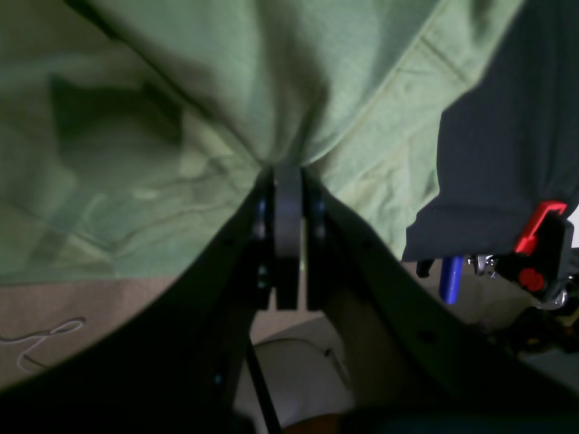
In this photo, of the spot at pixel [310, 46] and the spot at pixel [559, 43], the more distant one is the spot at pixel [559, 43].
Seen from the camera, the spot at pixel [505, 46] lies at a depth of 19.2cm.
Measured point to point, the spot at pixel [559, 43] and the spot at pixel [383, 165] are 14.2cm apart.
